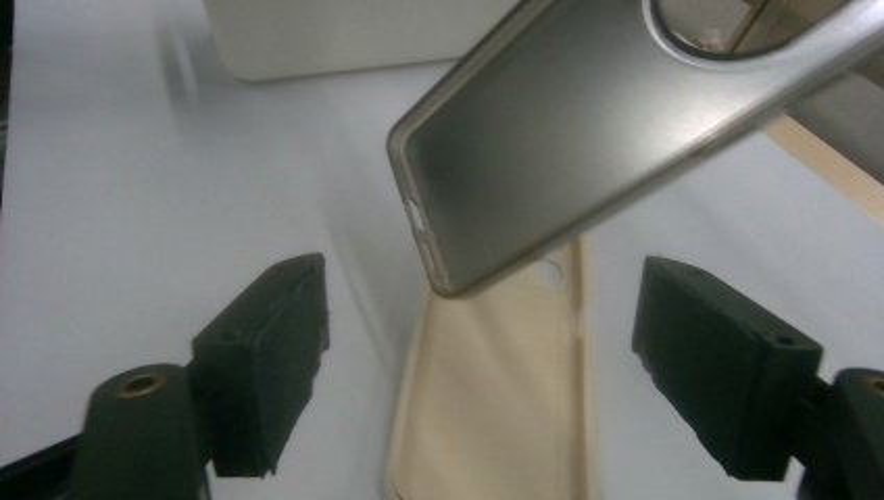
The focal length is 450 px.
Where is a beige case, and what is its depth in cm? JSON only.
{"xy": [490, 396], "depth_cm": 19.8}
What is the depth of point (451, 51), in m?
0.35
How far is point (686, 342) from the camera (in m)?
0.08
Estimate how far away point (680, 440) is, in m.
0.20
